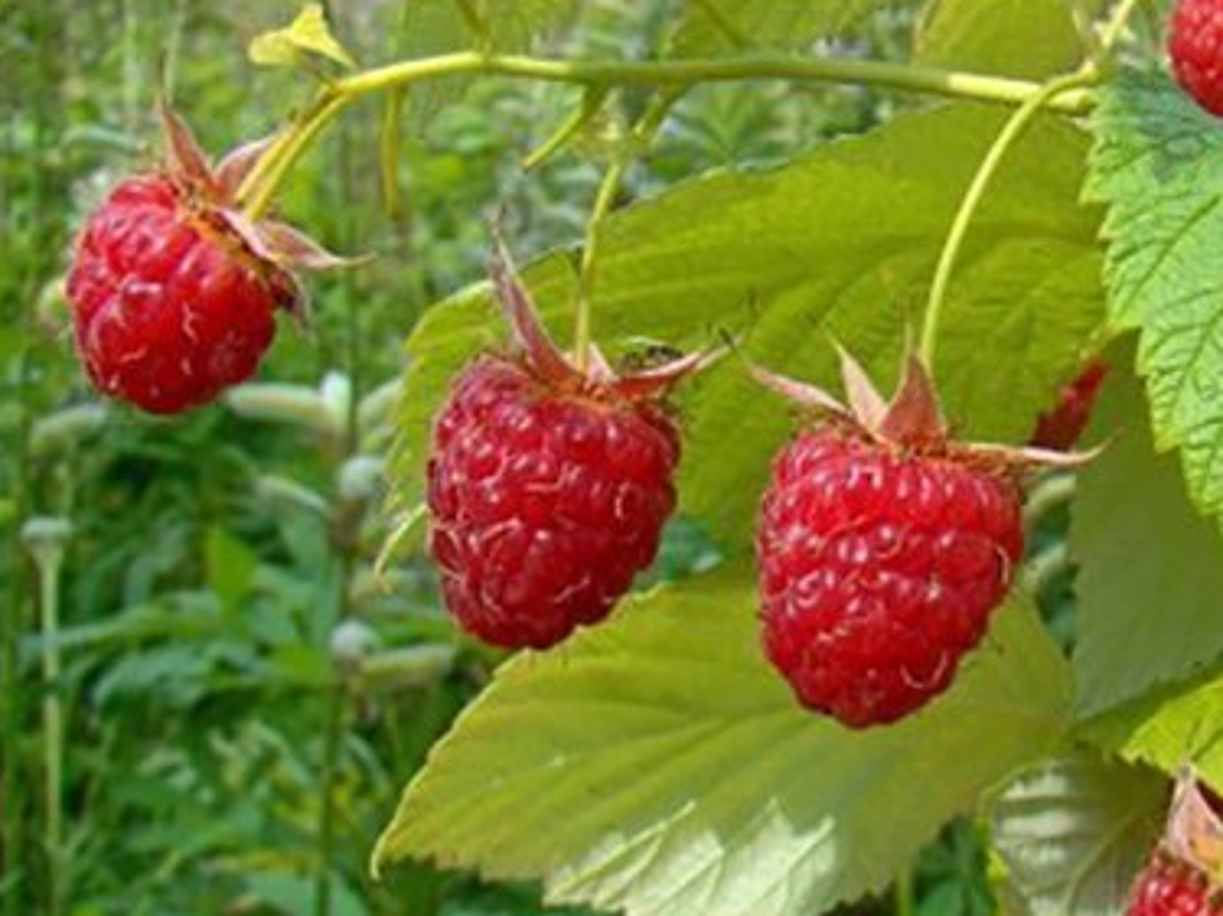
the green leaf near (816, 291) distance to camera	29 centimetres
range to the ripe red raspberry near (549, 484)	27 centimetres
